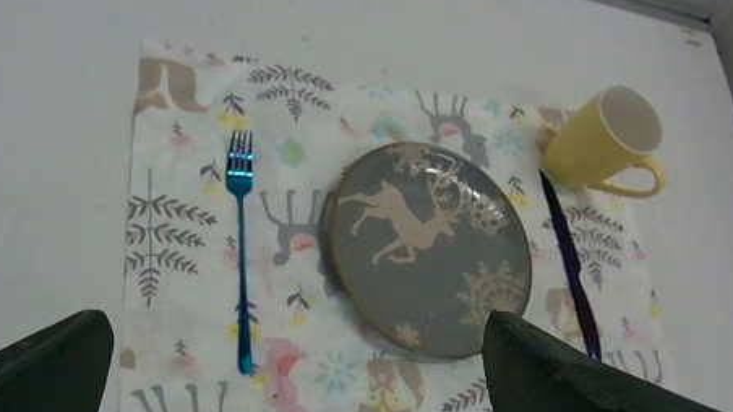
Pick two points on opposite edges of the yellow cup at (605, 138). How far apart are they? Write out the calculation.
Actual size: about 9.6 cm
Opposite edges: (558, 130), (657, 147)
Apparent size = sqrt((657 - 558)^2 + (147 - 130)^2) = 100 px
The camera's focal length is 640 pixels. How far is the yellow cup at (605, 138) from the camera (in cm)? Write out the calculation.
Distance = focal length * actual size / apparent size = 640 * 9.6 / 100 = 61.4 cm
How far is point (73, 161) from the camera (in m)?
0.518
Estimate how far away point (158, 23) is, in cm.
59.2
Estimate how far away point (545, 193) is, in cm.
68.1
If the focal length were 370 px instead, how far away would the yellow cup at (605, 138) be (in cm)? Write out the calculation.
Distance = focal length * actual size / apparent size = 370 * 9.6 / 100 = 35.5 cm
